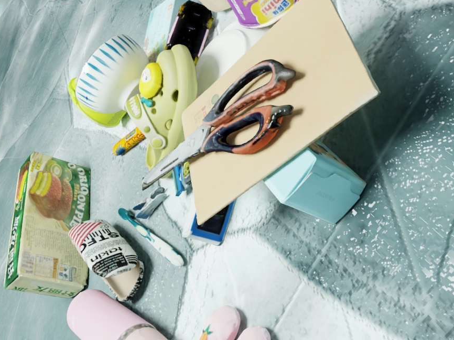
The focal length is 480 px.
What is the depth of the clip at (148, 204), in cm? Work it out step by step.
Endpoints: (133, 215), (165, 190)
Real span ≈ 5.7 cm
Span in pixels = √((165 - 133)² + (215 - 190)²) = 41 px
Depth = focal length · real span / span in pixels = 480 · 5.7 / 41 = 66.7 cm
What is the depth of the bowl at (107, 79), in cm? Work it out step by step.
Endpoints: (130, 37), (92, 110)
Real span ≈ 11.6 cm
Span in pixels = √((130 - 92)² + (110 - 37)²) = 82 px
Depth = focal length · real span / span in pixels = 480 · 11.6 / 82 = 67.9 cm
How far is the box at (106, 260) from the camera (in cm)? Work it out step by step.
Endpoints: (74, 225), (134, 294)
Real span ≈ 13.1 cm
Span in pixels = √((134 - 74)² + (294 - 225)²) = 91 px
Depth = focal length · real span / span in pixels = 480 · 13.1 / 91 = 69.1 cm
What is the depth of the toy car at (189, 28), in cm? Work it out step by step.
Endpoints: (188, 0), (169, 49)
Real span ≈ 7.7 cm
Span in pixels = √((188 - 169)² + (49 - 0)²) = 53 px
Depth = focal length · real span / span in pixels = 480 · 7.7 / 53 = 69.7 cm
